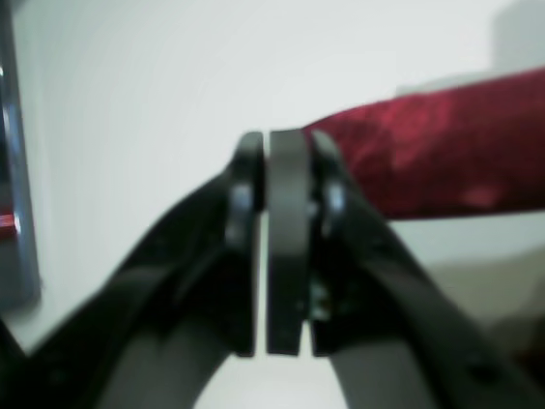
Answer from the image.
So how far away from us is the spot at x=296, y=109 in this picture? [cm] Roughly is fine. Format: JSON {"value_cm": 28}
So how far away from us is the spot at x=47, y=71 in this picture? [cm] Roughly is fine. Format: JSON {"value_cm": 49}
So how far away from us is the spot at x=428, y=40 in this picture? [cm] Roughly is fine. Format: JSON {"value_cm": 23}
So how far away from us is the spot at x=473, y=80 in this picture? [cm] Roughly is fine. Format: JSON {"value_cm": 22}
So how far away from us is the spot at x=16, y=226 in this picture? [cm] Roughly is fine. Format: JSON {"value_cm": 51}
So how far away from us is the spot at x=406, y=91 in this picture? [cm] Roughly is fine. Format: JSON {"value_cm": 24}
